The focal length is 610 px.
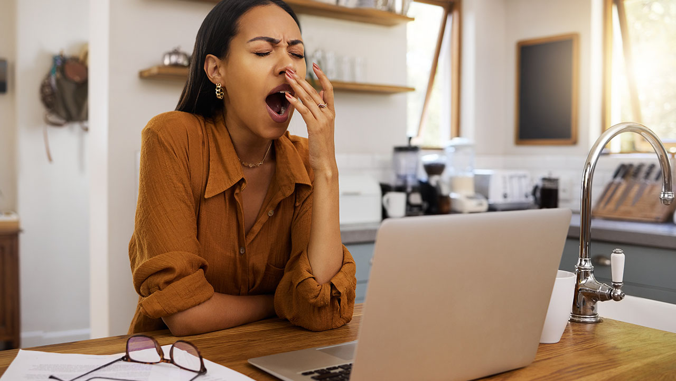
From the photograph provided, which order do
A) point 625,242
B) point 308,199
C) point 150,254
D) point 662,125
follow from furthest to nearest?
point 662,125 > point 625,242 > point 308,199 > point 150,254

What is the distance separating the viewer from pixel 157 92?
2900 millimetres

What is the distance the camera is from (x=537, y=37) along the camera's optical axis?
416cm

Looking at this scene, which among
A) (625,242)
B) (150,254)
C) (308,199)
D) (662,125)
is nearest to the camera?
(150,254)

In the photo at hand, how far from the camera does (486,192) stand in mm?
3621

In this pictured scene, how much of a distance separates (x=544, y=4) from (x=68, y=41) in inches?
126

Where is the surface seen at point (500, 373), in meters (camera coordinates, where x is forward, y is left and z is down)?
(0.92, -0.24, 0.27)

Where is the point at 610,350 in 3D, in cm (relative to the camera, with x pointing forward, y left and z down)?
(106, -47, 28)

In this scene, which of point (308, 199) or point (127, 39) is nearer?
point (308, 199)

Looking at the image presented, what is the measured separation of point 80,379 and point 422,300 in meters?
0.47

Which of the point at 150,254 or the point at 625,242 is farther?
the point at 625,242

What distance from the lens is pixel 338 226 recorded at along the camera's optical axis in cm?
135

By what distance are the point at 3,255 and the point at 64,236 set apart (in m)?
0.50

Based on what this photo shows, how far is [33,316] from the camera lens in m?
4.16

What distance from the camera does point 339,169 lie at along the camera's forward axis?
344 centimetres

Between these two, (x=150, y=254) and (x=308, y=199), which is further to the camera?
(x=308, y=199)

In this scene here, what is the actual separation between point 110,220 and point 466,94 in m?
2.57

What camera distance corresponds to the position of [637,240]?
2688mm

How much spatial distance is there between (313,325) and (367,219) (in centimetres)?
201

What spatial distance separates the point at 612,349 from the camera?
1064mm

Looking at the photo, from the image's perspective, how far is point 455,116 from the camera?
4344 mm

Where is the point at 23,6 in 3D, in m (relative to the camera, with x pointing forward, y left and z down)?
(3.94, 2.03, -1.18)

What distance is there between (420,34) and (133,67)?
7.08 feet
